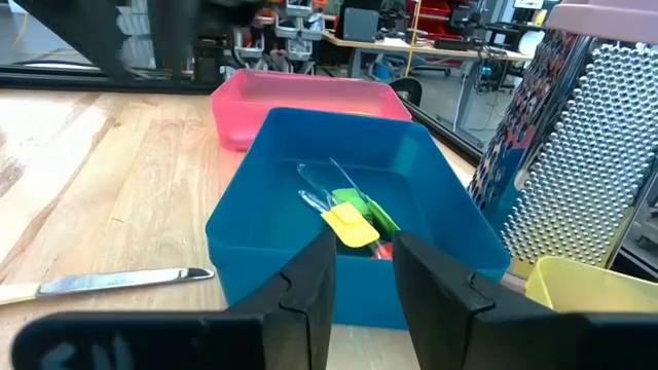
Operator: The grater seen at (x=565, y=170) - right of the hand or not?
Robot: Yes
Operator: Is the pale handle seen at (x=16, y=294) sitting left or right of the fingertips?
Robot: left
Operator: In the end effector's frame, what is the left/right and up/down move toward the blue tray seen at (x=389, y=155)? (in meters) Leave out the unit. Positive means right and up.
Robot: 0.064, -0.058
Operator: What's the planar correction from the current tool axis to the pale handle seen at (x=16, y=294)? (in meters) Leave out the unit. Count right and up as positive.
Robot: -0.212, -0.084
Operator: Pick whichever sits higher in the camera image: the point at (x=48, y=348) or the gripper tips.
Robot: The gripper tips
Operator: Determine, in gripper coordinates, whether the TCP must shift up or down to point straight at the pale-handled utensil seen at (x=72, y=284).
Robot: down
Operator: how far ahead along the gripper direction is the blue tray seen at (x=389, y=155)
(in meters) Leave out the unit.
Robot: 0.321
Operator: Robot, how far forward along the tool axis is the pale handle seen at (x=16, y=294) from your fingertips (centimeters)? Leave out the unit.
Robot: 7.9
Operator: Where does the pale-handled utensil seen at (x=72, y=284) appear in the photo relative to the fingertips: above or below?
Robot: Below
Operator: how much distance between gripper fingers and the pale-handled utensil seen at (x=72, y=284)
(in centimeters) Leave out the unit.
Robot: 22.4
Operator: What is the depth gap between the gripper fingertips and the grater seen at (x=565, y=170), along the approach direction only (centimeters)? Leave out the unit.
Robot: 11.4
